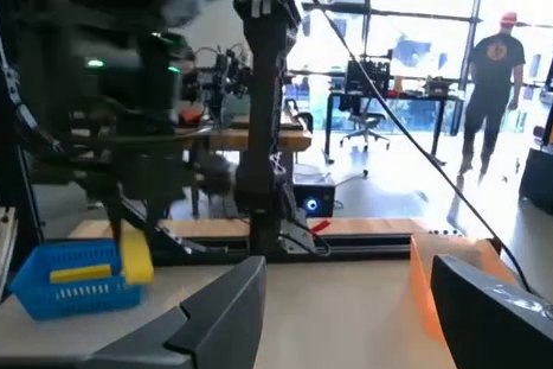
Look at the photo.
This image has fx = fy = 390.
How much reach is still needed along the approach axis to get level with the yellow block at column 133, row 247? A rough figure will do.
In the gripper's forward direction, the gap from the tips to the yellow block at column 133, row 247 measures 25 centimetres.
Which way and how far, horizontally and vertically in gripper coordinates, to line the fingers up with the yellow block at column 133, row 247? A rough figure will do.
The sideways and vertical offset from the gripper's axis to the yellow block at column 133, row 247 is 20 centimetres to the left and 12 centimetres down.
